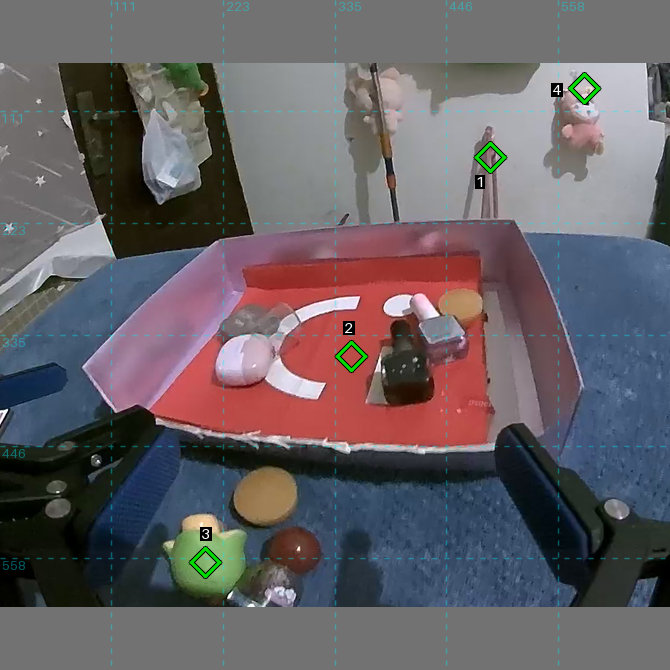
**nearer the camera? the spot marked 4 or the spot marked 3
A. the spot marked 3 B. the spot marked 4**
A. the spot marked 3

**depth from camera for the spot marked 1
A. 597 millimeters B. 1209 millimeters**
B. 1209 millimeters

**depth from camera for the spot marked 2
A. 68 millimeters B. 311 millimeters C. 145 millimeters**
B. 311 millimeters

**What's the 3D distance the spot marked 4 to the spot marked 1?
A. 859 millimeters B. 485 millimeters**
B. 485 millimeters

